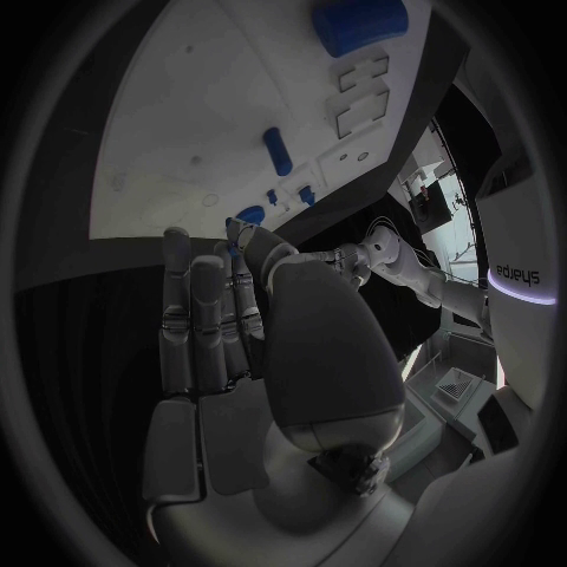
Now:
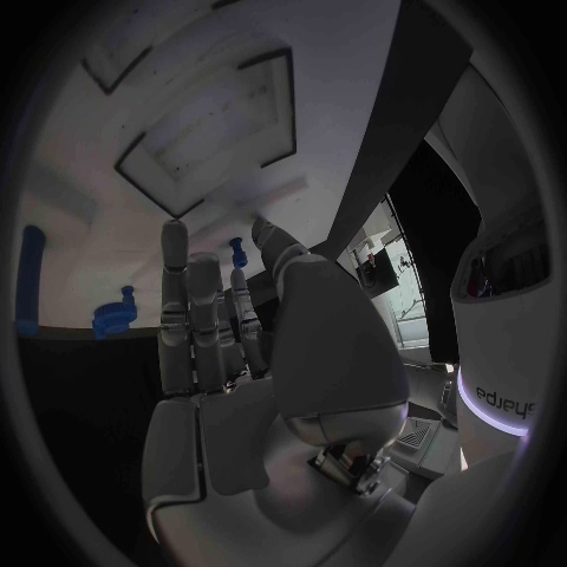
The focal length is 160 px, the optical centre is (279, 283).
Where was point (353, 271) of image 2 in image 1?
[406, 204]
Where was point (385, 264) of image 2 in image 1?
[438, 197]
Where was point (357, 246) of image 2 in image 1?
[409, 177]
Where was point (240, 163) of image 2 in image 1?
[366, 117]
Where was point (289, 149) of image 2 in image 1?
[382, 112]
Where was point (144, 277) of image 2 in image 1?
[289, 176]
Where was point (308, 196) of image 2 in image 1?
[381, 130]
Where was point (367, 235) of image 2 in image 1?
[419, 166]
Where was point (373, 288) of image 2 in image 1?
[426, 222]
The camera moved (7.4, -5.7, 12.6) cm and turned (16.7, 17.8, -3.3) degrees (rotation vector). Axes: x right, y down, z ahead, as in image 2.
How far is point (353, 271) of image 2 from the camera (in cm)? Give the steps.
Same point in image 1: (406, 204)
Lens distortion: too large to triangulate
Depth by eye ≈ 154.0 cm
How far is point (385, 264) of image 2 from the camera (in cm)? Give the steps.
Same point in image 1: (438, 197)
Lens distortion: too large to triangulate
Depth by eye ≈ 145.8 cm
